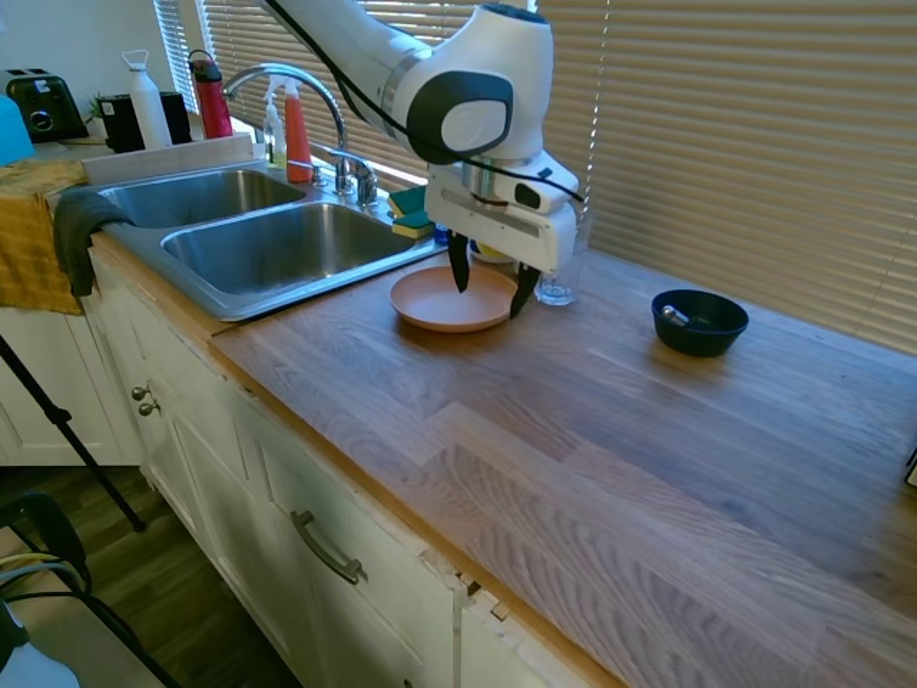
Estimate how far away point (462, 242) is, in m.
0.723
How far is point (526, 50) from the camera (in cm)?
52.1
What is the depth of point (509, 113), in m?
0.532
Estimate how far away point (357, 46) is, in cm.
54.7
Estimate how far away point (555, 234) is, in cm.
60.8
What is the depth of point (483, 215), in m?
0.667
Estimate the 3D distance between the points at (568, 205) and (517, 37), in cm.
17.6
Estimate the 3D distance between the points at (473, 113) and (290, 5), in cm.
17.8
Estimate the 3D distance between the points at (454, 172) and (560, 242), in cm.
15.6
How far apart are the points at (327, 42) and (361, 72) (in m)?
0.042
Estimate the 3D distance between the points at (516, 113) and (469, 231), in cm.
17.1
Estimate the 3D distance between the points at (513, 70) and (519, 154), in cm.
8.3
